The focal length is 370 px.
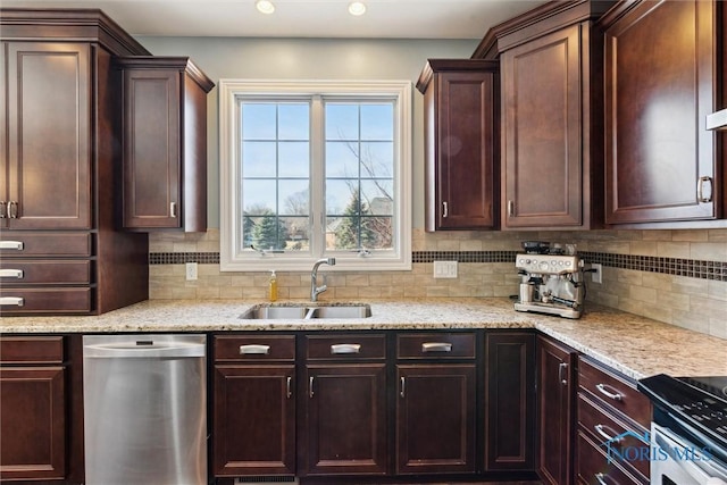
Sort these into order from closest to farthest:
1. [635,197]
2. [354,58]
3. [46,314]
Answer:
[635,197] → [46,314] → [354,58]

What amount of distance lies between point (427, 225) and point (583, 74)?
118 centimetres

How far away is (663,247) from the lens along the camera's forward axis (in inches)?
73.9

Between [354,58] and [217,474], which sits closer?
[217,474]

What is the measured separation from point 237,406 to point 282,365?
0.30 meters

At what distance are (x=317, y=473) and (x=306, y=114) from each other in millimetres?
2261

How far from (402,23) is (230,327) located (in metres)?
2.17

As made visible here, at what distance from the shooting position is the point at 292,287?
2.61 meters

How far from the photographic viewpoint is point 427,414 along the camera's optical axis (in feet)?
6.31

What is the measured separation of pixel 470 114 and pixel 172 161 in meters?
1.83

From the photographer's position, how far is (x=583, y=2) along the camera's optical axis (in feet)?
6.08

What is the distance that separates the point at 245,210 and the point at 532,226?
1.90 meters

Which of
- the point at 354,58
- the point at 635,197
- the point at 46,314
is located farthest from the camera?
the point at 354,58

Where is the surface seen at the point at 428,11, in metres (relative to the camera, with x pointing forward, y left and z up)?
(2.31, -0.41, 1.44)

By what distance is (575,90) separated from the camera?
6.19 feet

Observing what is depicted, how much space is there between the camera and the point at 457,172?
2.27m

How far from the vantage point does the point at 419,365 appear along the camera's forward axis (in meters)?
1.92

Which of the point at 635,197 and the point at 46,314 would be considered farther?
the point at 46,314

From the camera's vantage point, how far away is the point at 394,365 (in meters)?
1.92

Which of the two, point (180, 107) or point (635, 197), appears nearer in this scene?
point (635, 197)

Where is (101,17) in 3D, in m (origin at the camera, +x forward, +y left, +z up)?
(2.02, 1.43, 1.22)

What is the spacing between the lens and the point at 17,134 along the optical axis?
2.00m

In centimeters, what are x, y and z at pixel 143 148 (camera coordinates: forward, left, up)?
(221, 132, 56)
